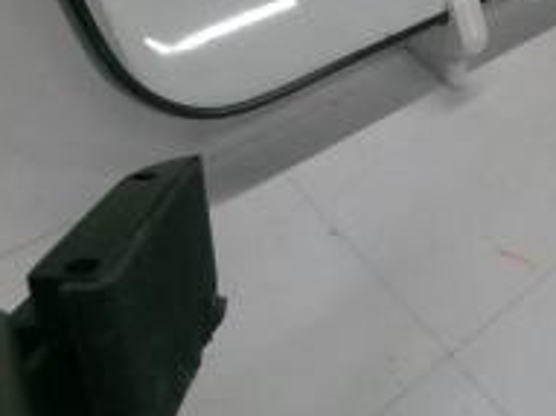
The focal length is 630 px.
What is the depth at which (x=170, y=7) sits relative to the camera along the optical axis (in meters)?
0.169

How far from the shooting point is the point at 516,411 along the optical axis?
15.9 centimetres

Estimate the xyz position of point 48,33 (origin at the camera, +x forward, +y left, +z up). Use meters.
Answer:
(0.232, 0.074, 0.057)

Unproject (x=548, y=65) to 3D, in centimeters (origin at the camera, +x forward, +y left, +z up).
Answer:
(24.3, -10.8, 5.8)

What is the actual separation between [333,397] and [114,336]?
9.5 centimetres

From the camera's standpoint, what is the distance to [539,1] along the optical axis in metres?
0.268

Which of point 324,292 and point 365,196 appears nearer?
point 324,292

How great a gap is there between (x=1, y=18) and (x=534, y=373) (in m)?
0.206

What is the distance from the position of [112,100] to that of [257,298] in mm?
85

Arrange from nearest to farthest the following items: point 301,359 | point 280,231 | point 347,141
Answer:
point 301,359, point 280,231, point 347,141

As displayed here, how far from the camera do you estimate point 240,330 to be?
6.73 inches

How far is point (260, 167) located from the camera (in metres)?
0.204

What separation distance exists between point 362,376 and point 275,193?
0.209 feet

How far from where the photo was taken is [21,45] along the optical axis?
0.228 metres

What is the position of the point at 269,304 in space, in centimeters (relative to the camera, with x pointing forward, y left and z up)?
(17.6, 0.2, -2.6)

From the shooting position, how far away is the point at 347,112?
0.724 feet

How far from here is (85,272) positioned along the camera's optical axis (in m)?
0.082

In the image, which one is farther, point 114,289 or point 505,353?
point 505,353

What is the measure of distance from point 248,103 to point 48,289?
0.368 ft

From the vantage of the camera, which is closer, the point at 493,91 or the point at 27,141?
the point at 27,141

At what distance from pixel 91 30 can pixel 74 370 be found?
4.06 inches

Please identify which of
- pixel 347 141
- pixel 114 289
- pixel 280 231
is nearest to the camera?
pixel 114 289

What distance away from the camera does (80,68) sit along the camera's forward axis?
224mm
